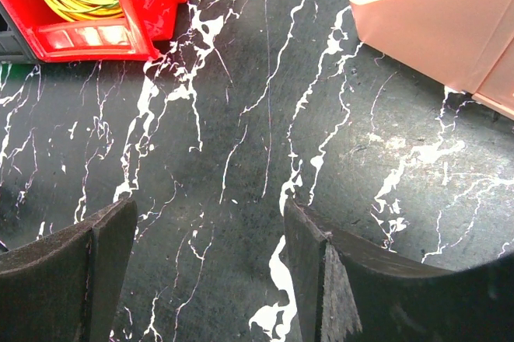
> Left or right of the gripper: the red bin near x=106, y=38?
left
> How much approach distance remains between the fingertips and the peach file tray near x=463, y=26? (Unit: centimetres)
2.9 cm
> What's the approach-axis offset to the red bin from the fingertips? (Unit: centimetres)
13.7 cm
> Is the peach file tray located on the left relative to the gripper in this image? Answer yes or no.
no
